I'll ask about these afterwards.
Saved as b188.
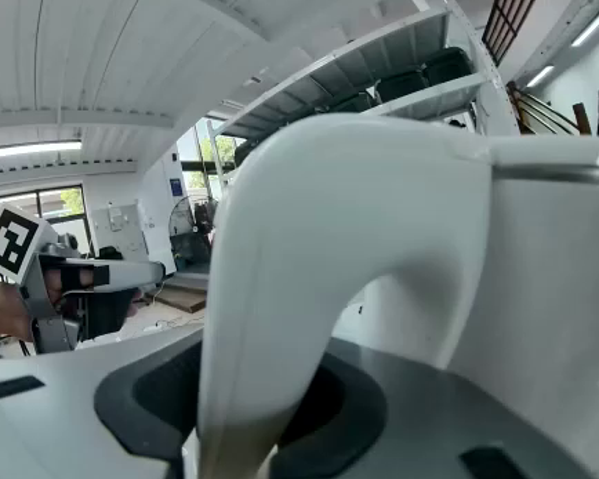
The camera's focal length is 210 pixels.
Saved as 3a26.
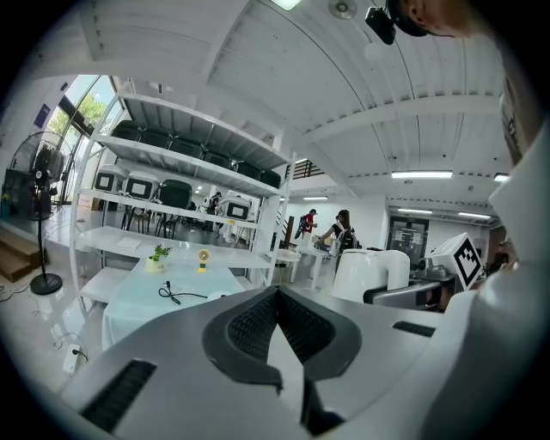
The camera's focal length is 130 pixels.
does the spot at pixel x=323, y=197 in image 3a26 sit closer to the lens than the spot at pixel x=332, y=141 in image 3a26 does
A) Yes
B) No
B) No
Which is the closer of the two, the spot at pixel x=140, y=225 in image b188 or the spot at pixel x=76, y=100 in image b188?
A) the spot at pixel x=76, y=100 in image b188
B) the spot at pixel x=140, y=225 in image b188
A) the spot at pixel x=76, y=100 in image b188
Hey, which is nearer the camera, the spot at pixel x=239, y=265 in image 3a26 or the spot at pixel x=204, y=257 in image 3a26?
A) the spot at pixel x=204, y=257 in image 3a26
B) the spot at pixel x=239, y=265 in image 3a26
A) the spot at pixel x=204, y=257 in image 3a26
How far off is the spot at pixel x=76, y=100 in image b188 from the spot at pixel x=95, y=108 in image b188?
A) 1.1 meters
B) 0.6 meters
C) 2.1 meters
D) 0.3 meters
D) 0.3 meters
